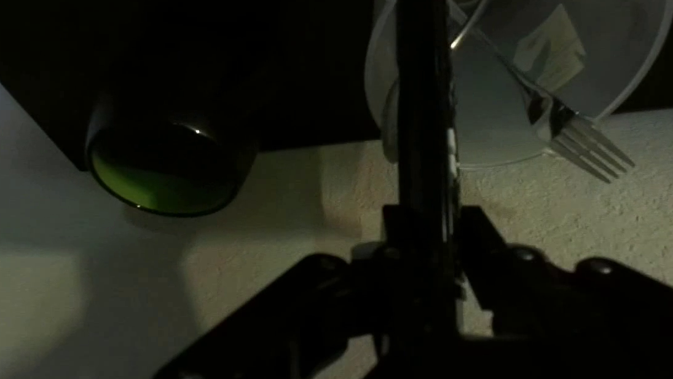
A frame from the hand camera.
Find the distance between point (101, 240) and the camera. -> 37.7 centimetres
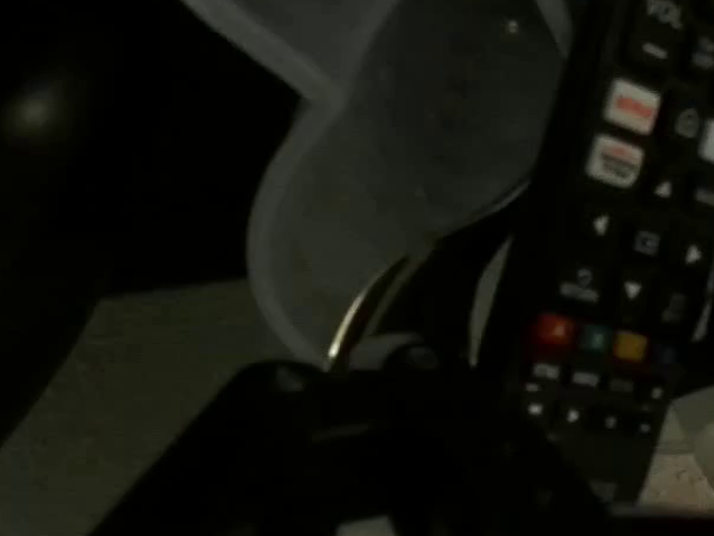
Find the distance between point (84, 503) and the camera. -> 29.2 centimetres
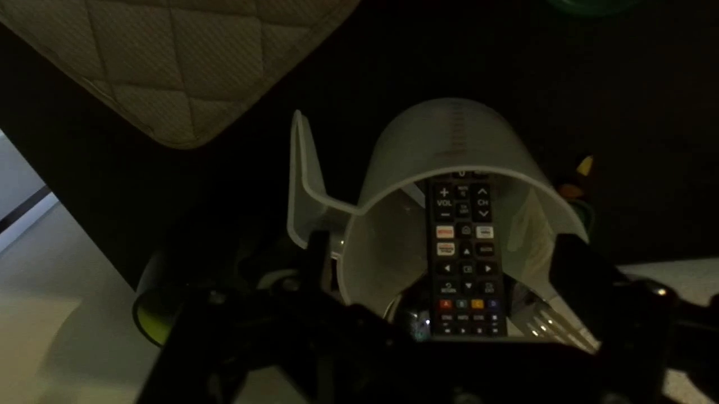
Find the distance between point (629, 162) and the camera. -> 29.2 centimetres
